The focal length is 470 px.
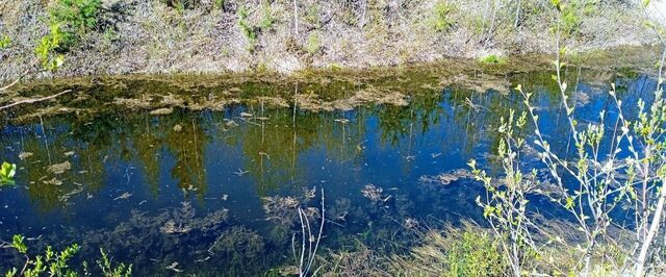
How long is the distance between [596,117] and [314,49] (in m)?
8.32

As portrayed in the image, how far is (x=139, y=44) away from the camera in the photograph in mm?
14305

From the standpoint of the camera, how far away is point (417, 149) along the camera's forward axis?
969cm

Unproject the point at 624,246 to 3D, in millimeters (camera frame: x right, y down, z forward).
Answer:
(3773, 1392, 6105)

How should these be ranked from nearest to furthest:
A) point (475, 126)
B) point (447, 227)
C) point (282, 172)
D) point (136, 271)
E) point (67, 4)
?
point (136, 271), point (447, 227), point (282, 172), point (475, 126), point (67, 4)

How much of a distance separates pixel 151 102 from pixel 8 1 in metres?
6.38

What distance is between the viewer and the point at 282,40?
1547 centimetres

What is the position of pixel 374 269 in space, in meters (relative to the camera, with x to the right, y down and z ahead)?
(0.52, 1.66, 6.01)

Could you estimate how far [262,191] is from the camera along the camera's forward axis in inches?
311

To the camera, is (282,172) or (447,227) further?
(282,172)

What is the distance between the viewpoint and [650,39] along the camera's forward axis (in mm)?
20406

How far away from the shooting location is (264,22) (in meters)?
15.6

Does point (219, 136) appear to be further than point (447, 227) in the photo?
Yes

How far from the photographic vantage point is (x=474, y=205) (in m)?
7.66

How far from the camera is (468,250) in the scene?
583 cm

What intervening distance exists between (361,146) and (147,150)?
13.8 feet

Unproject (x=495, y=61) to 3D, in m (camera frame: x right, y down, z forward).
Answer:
(5.79, -2.72, 16.80)

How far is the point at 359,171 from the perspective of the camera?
28.5ft

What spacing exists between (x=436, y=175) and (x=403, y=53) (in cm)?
863

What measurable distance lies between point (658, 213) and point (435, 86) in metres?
12.0

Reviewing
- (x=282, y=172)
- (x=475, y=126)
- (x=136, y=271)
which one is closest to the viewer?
(x=136, y=271)

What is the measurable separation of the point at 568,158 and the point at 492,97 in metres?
3.84
